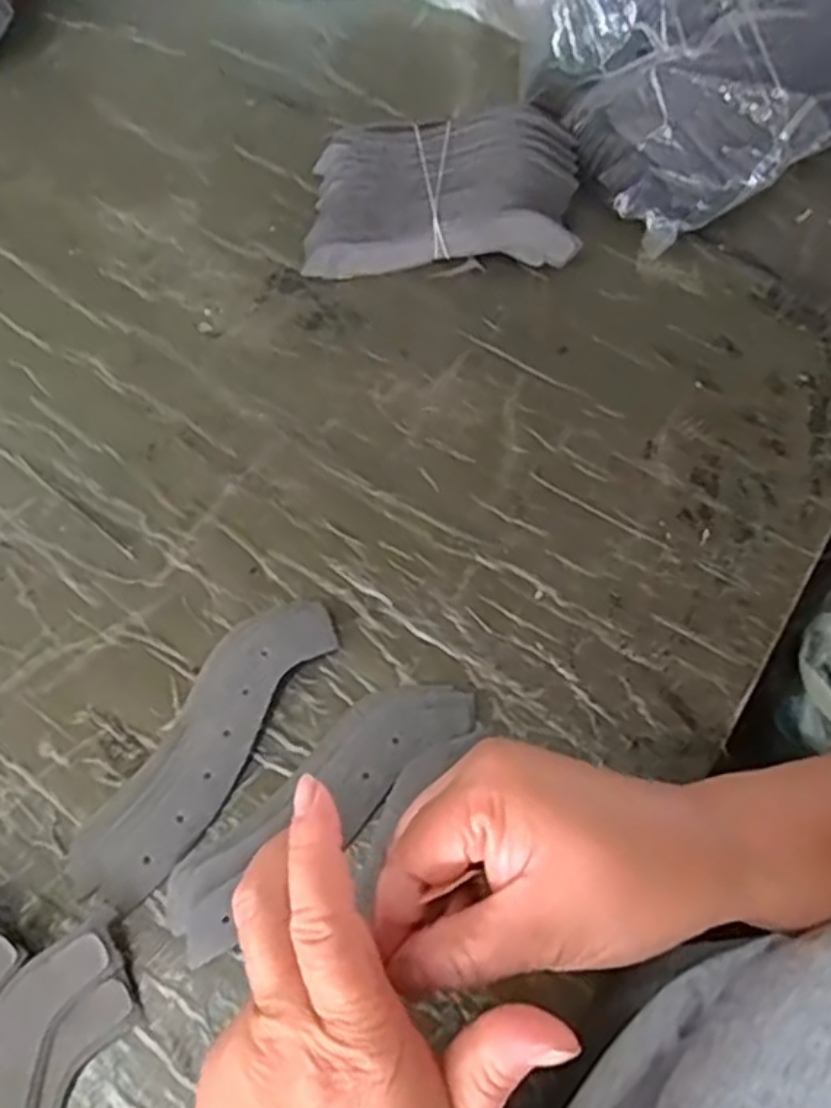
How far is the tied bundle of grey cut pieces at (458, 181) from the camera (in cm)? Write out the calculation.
Endpoints: (317, 199), (577, 185)
Real span ≈ 18.1 cm
Span in the image = sqrt((577 - 317)^2 + (199 - 185)^2) = 260 px
Focal length ≈ 830 px
Depth = focal length * real span / span in the image = 830 * 18.1 / 260 = 57.8 cm
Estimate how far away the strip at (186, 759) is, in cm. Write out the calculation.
Endpoints: (312, 602), (94, 895)
Real span ≈ 18.3 cm
Span in the image = sqrt((312 - 94)^2 + (895 - 602)^2) = 365 px
Depth = focal length * real span / span in the image = 830 * 18.3 / 365 = 41.6 cm
